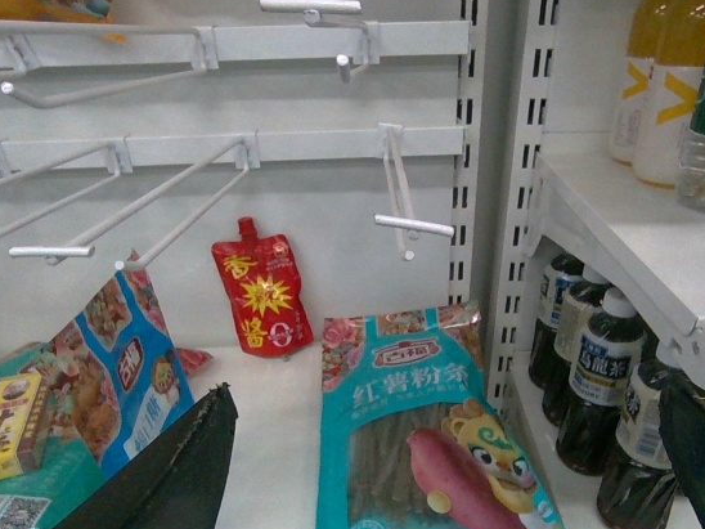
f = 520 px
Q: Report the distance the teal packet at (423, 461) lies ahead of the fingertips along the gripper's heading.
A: around 0.23 meters
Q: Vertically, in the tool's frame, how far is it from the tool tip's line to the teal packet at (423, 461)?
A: 0.28 meters down
